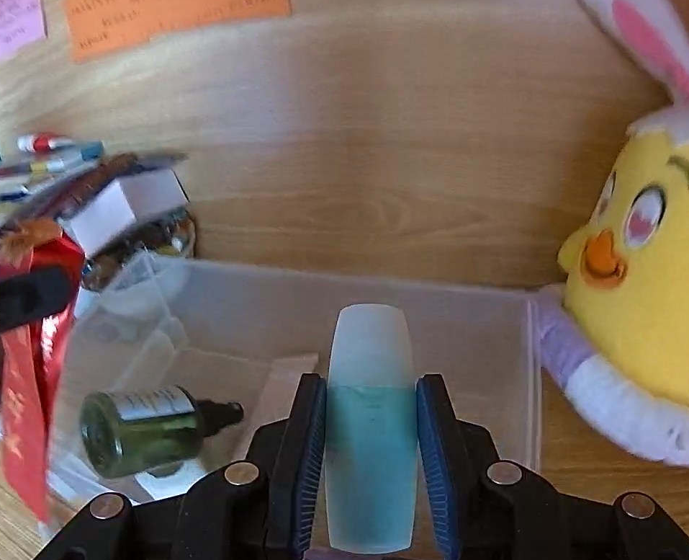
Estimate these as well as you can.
1. Please identify which of the surface at 358,360 and the surface at 656,285 is nearest the camera.
surface at 358,360
2. Please identify which of the surface at 292,176 and the surface at 379,523 is nearest the camera.
surface at 379,523
3. Please identify which of the surface at 62,238 and the surface at 209,163 is nearest the camera.
surface at 62,238
4. Camera distance of the surface at 356,210? [cm]
33.2
5. what is distance between the surface at 209,163 and the surface at 358,360
[cm]
27.1
